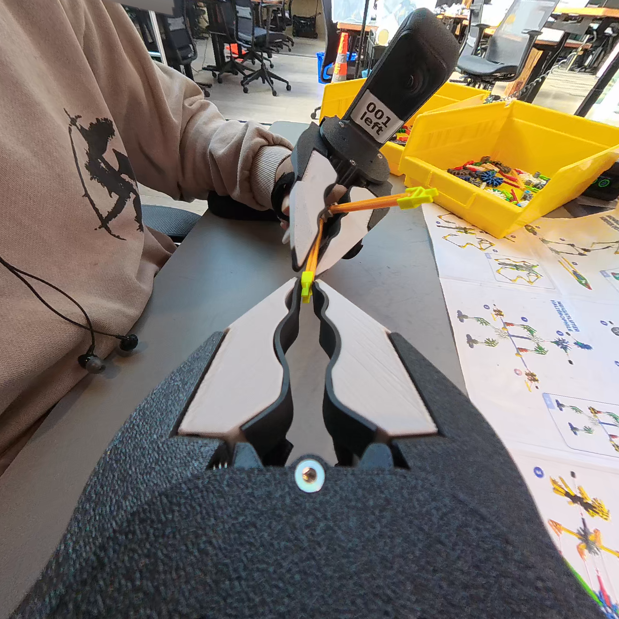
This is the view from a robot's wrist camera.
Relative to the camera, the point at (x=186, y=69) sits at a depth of 120.8 inches.
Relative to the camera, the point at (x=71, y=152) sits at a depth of 8.2 inches.
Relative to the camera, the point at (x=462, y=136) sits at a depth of 18.6 inches.
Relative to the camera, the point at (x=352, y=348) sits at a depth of 3.5 inches.
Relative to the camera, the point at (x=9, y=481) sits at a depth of 6.5 inches.
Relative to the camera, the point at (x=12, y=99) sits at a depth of 6.8 inches.
